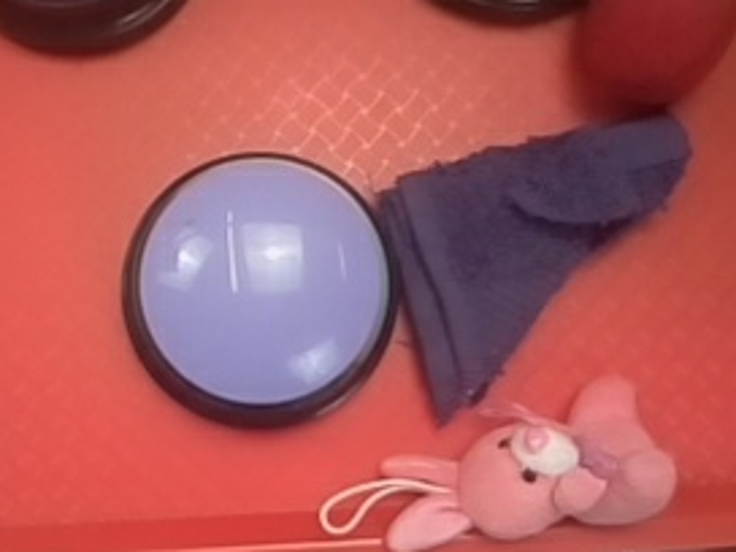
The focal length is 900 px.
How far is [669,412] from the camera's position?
30.2 cm

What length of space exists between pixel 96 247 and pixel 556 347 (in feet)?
0.510

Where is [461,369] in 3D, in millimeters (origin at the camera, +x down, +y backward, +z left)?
(29, -286, -30)

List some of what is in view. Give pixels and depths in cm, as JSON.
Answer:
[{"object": "ball", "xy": [658, 23], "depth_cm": 28.4}]

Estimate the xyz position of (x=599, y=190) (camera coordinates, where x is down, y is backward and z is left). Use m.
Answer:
(-0.026, -0.283, -0.070)

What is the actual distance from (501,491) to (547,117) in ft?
0.421

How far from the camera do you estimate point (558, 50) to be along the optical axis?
1.045 feet

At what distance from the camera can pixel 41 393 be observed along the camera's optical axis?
0.281m

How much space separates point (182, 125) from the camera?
301 millimetres

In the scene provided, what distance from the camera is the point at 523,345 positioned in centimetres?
29.8

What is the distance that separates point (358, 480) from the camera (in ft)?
0.938

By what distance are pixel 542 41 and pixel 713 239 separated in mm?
88

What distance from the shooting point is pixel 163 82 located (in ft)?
0.993

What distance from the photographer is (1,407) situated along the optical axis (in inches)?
10.99

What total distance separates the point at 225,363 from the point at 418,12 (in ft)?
0.457
